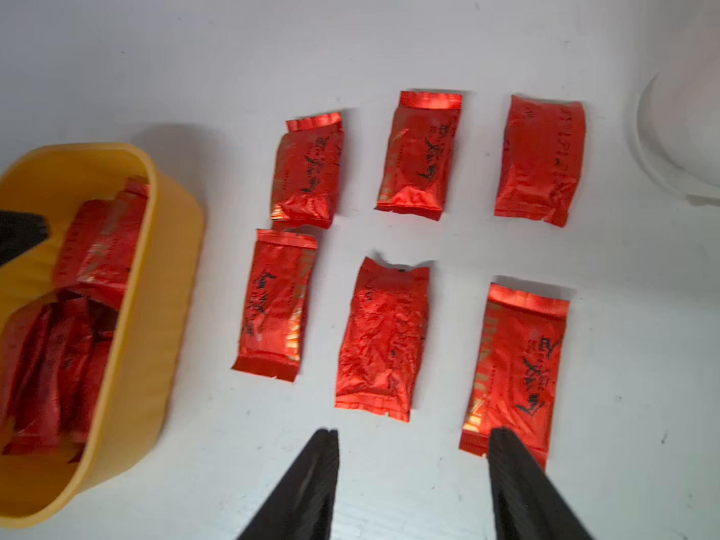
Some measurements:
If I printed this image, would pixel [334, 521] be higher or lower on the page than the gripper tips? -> lower
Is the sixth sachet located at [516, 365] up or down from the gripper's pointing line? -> down
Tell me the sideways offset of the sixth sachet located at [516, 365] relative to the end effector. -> right: 70 millimetres
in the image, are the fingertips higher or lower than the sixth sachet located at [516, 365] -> lower
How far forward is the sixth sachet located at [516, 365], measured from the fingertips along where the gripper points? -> 112 millimetres
